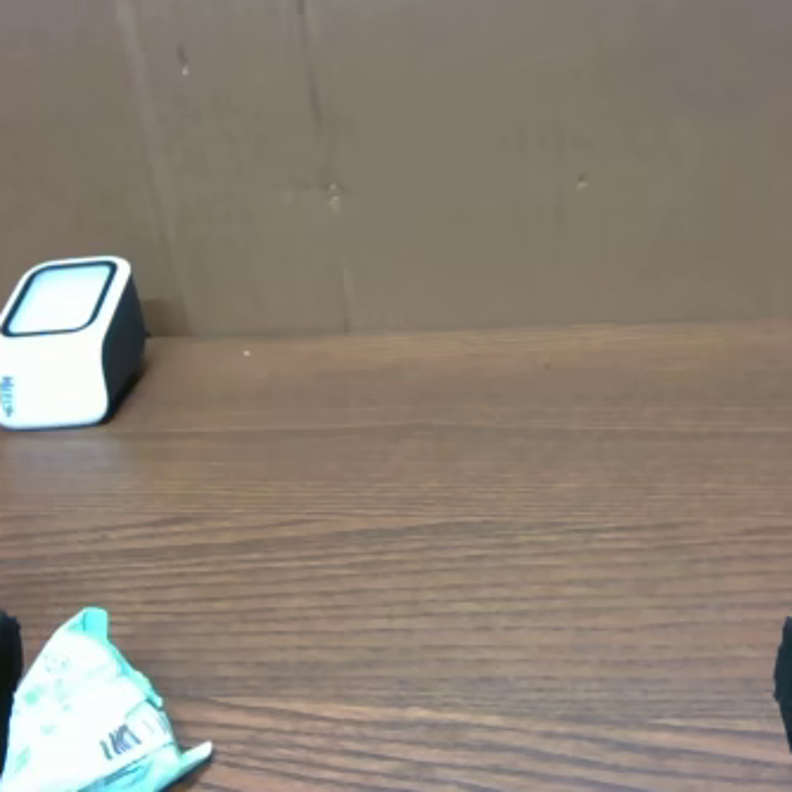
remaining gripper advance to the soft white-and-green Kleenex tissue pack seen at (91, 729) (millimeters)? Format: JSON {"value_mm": 124}
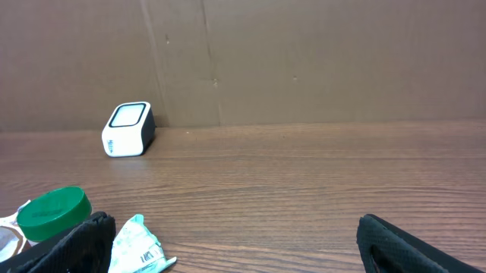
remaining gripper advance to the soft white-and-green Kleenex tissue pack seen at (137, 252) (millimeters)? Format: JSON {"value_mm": 124}
